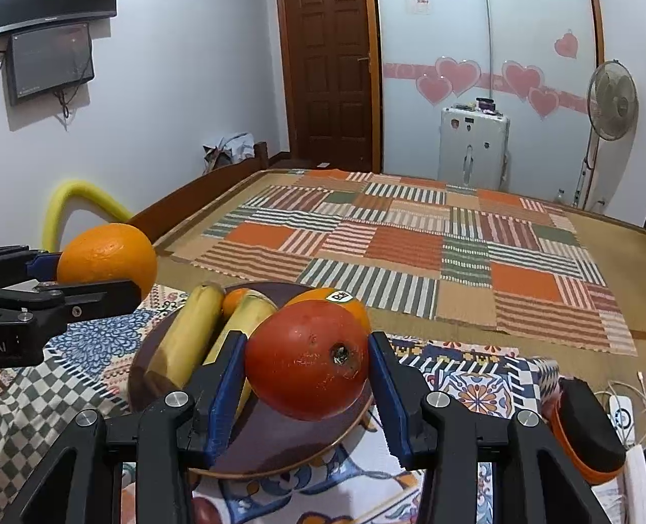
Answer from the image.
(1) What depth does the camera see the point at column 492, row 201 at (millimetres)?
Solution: 998
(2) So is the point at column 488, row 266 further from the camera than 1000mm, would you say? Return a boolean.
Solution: false
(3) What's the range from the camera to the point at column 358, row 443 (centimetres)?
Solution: 18.3
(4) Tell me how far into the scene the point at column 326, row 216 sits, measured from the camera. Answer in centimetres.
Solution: 91.3
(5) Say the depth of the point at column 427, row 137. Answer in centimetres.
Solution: 180.7
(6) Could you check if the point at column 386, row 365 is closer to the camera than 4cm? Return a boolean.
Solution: false
